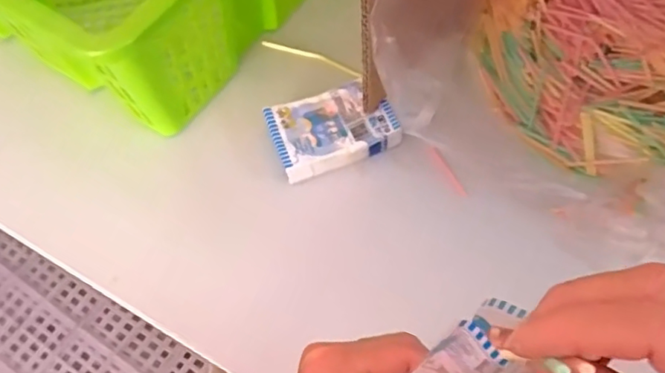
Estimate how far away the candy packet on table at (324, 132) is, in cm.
49.0
